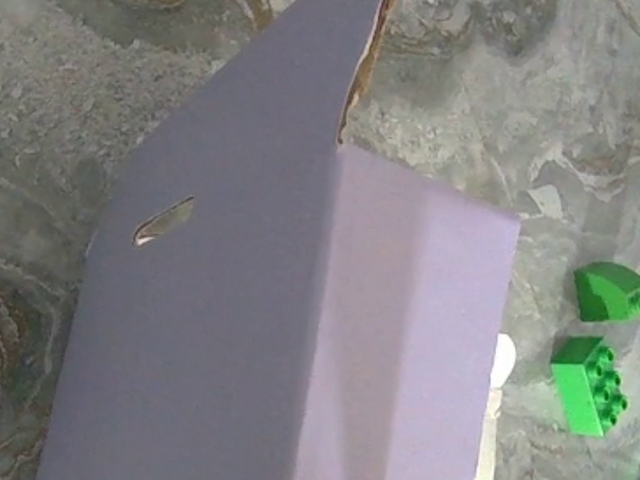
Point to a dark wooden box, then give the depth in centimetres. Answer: I don't see a dark wooden box.
Give the pixel coordinates of the box. Answer: (280,384)
depth from camera for the spot at (290,178)
(in centimetres) Answer: It's about 10.9 cm away.
What is the depth value of the spot at (308,262) in centimetres? Answer: Depth: 9.5 cm.
